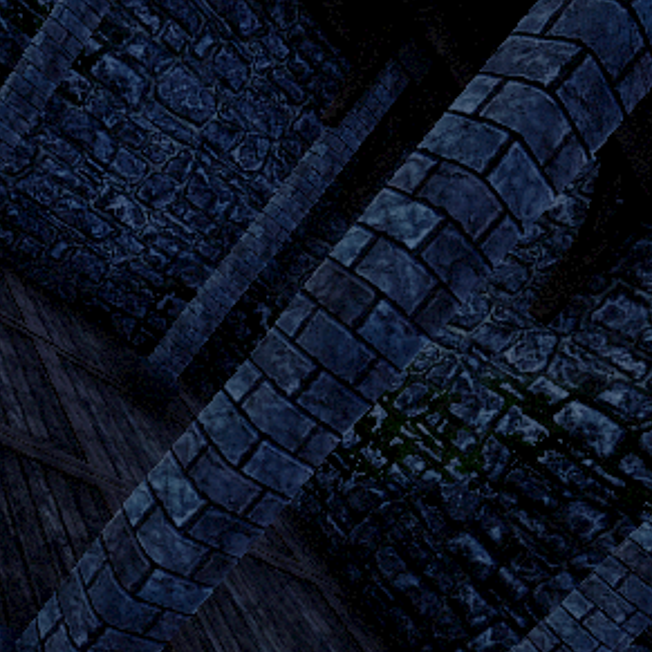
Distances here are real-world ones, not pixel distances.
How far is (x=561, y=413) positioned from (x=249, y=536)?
258 inches

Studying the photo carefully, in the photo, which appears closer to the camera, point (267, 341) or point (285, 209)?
point (267, 341)

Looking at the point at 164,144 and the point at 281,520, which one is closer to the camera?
the point at 281,520

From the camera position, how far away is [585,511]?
7609 millimetres

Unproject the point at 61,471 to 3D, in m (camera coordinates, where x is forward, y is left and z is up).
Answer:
(5.38, 2.12, -1.16)

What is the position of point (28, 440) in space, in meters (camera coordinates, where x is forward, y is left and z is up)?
(5.39, 2.40, -0.91)

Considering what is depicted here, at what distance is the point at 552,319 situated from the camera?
9.05 meters

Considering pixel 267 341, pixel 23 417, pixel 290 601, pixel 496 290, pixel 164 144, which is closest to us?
pixel 267 341

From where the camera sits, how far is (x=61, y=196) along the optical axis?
10451 mm

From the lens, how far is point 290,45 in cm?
1147

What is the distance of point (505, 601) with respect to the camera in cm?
742

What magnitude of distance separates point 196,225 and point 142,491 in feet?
31.3

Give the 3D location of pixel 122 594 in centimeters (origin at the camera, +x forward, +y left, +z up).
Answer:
(242, 74, -98)

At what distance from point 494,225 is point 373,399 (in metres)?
0.69

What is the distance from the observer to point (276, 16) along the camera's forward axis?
36.7 feet

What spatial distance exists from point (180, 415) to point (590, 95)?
7988 millimetres

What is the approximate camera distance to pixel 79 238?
10.8 m

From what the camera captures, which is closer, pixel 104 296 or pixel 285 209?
pixel 285 209

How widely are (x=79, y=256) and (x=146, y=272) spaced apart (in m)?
1.14

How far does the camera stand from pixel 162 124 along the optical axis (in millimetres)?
10868

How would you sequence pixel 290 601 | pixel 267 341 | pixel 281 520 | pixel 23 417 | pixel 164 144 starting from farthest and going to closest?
pixel 164 144 > pixel 281 520 > pixel 290 601 > pixel 23 417 > pixel 267 341

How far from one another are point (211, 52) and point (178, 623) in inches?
383

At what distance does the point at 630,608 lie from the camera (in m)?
4.57
